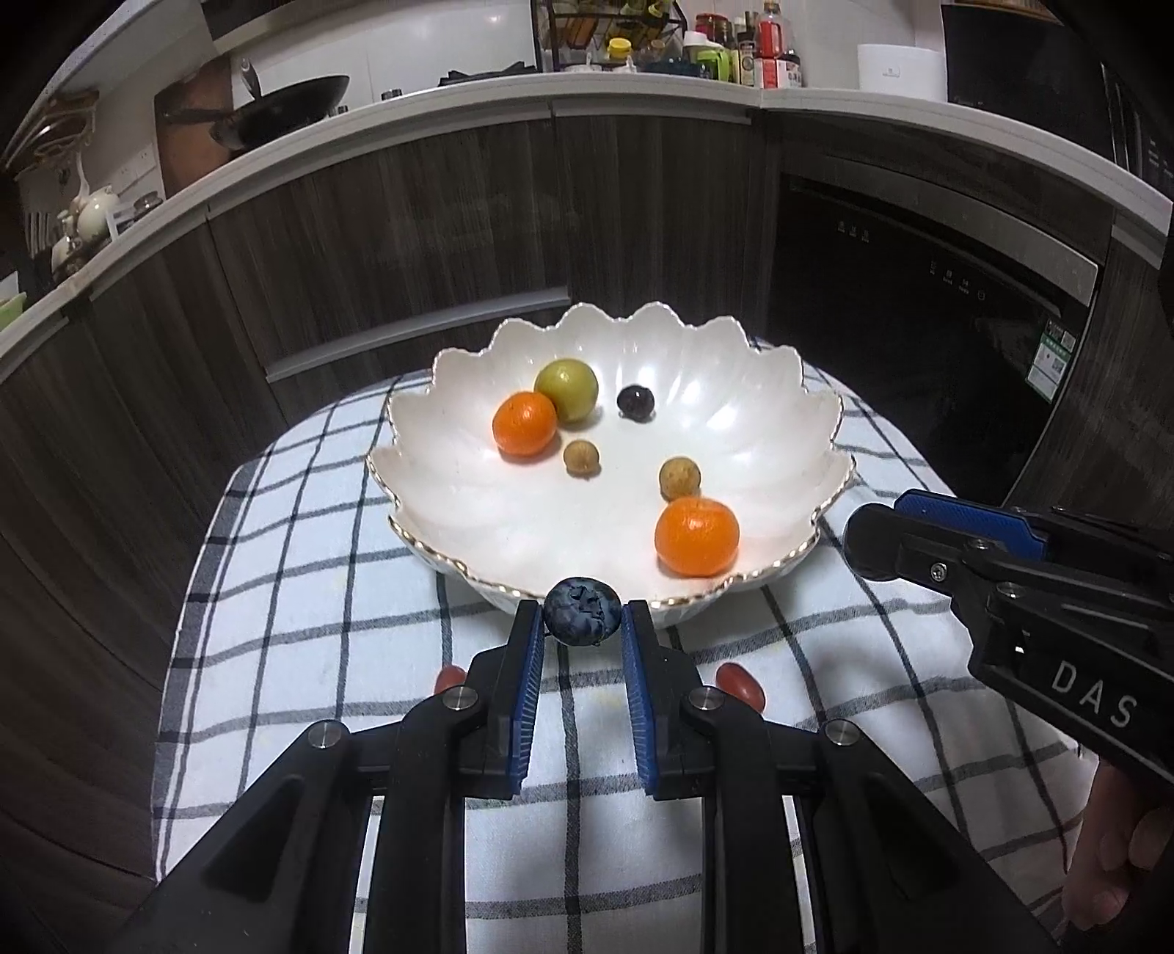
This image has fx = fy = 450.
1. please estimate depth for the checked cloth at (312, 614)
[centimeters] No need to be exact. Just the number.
24
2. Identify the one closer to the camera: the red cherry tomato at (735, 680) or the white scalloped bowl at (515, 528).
red cherry tomato
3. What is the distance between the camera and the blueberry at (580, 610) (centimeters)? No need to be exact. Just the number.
12
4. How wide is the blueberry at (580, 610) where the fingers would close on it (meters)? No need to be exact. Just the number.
0.02
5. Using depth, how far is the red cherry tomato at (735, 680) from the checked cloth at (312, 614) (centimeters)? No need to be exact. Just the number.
24
